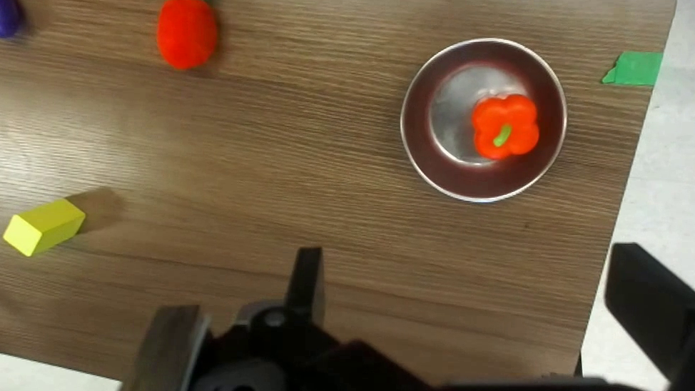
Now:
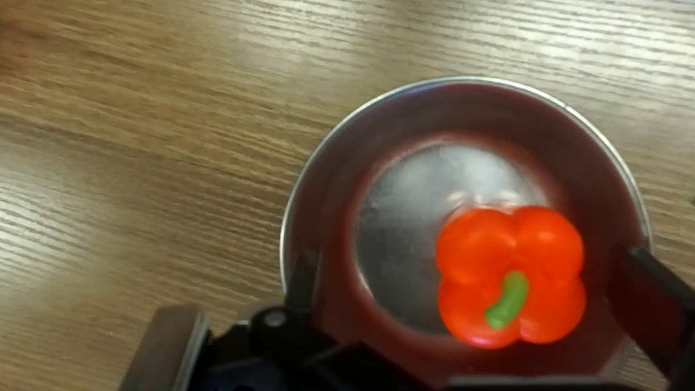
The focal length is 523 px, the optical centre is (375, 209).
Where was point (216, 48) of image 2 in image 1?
[346, 27]
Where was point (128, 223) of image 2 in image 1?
[310, 126]
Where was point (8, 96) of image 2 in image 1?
[237, 66]
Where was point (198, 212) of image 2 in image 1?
[346, 116]
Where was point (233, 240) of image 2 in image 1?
[366, 128]
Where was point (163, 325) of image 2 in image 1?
on the gripper
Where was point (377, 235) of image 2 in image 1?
[440, 117]
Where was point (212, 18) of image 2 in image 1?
[343, 11]
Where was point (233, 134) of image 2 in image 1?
[360, 73]
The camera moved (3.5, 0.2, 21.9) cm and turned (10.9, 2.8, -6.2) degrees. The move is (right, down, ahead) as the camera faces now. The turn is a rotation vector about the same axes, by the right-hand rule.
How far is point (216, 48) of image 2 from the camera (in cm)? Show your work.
Match in image 1: (346, 27)
Lens distortion: small
With the camera's turn undone = (346, 27) rotated by (-10.9, -2.8, 6.2) degrees = (336, 129)
Shift in x = 336 - 216 = 120 px
Pixels from centre = 336 - 375 = -39 px
Depth = (focal length × move right - pixels from centre × move ahead) / shift = (523 × 3.5 - (-39) × 21.9) / 120 = (1830.5 - (-854.1)) / 120 = 2684.6 / 120 = 22.4 cm
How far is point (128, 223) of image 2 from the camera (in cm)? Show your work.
Match in image 1: (310, 126)
Lens distortion: small
With the camera's turn undone = (310, 126) rotated by (-10.9, -2.8, 6.2) degrees = (289, 218)
Shift in x = 289 - 128 = 161 px
Pixels from centre = 289 - 375 = -86 px
Depth = (focal length × move right - pixels from centre × move ahead) / shift = (523 × 3.5 - (-86) × 21.9) / 161 = (1830.5 - (-1883.4)) / 161 = 3713.9 / 161 = 23.1 cm
